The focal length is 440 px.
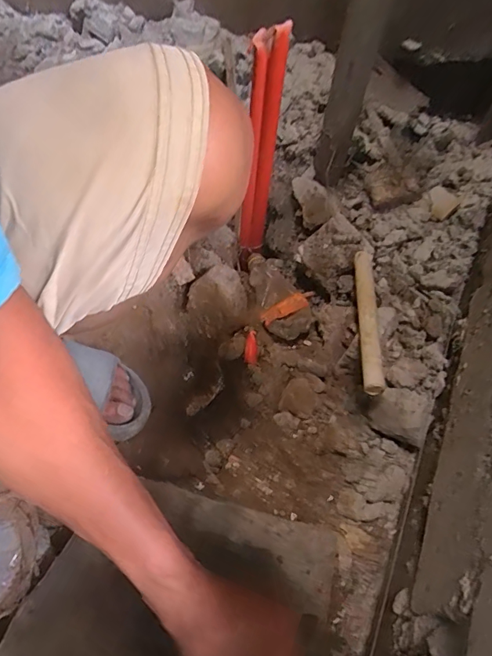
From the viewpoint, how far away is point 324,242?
70.8 centimetres

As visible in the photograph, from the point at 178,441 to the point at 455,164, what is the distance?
0.733 m

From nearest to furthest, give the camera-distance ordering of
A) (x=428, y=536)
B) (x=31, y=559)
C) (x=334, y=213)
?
(x=428, y=536) < (x=31, y=559) < (x=334, y=213)

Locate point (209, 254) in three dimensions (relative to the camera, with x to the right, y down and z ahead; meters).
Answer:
(-0.064, -0.122, 0.754)

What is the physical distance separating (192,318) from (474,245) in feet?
1.573

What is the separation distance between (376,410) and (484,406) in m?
0.155

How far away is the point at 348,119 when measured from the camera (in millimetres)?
731

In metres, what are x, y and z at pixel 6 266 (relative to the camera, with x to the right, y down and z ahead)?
(-0.144, -0.036, 0.260)

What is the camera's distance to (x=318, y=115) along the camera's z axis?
83.9 centimetres

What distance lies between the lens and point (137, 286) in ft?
1.069

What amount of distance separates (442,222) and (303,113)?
31.2 cm

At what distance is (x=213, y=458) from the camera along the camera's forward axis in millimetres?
601

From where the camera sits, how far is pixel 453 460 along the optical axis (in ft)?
1.461

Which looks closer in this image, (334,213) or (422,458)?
(422,458)

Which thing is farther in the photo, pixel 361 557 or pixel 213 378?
pixel 213 378

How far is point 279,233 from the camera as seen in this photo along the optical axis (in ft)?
2.691

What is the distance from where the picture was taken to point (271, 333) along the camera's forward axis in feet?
2.334

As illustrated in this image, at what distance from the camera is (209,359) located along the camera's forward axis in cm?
65.9

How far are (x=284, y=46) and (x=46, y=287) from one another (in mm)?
443

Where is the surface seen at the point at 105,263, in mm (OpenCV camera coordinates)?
(-94, -42, 292)

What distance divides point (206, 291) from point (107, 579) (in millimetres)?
424

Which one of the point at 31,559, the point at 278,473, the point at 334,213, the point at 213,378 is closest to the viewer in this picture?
the point at 31,559
